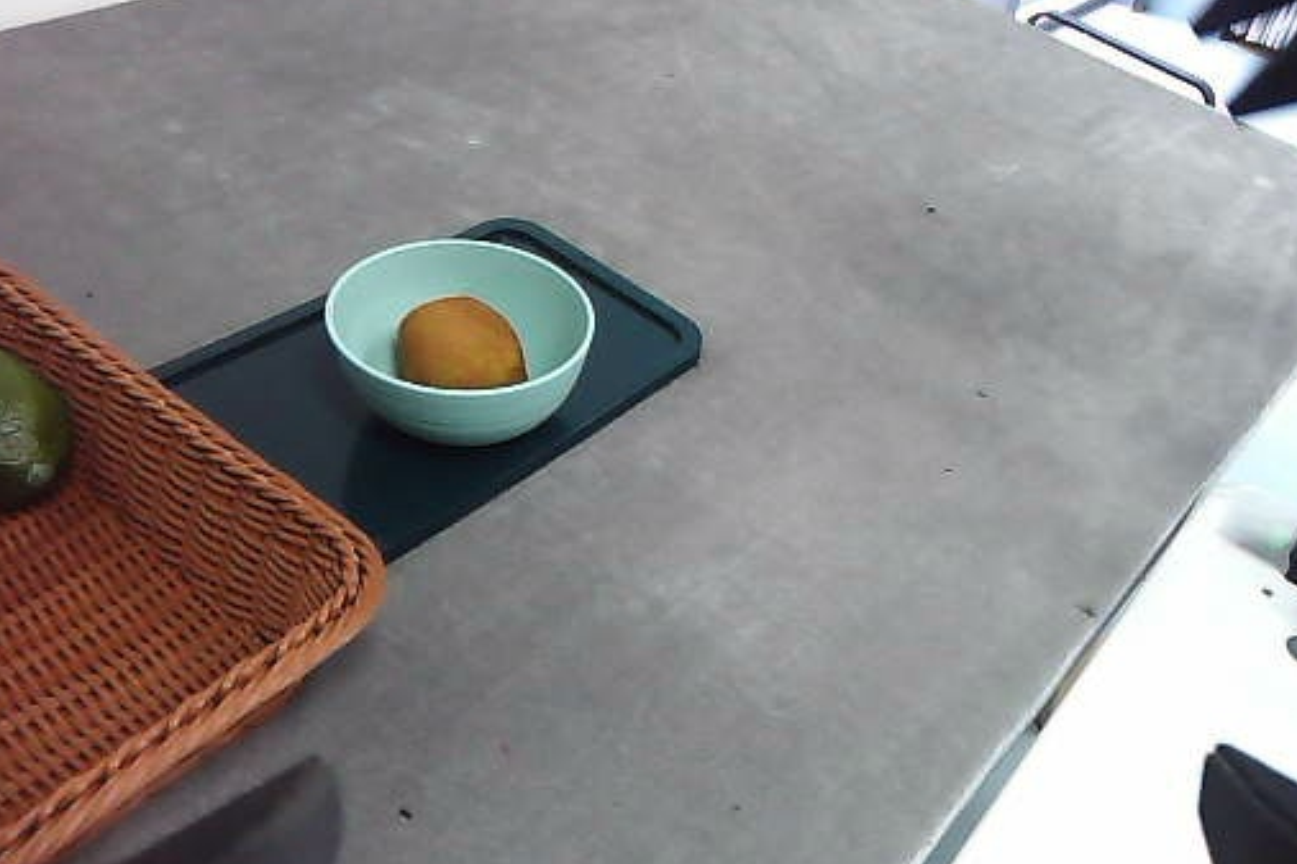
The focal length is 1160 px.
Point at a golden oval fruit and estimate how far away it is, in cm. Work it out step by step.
Location: (462, 342)
Opposite edges: (396, 342), (519, 342)
Span in the image = 519 - 396 = 123 px
Real span ≈ 5.7 cm
Depth = focal length * real span / span in the image = 1160 * 5.7 / 123 = 53.8 cm
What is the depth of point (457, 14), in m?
0.889
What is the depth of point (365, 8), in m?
0.870
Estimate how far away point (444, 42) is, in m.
0.854
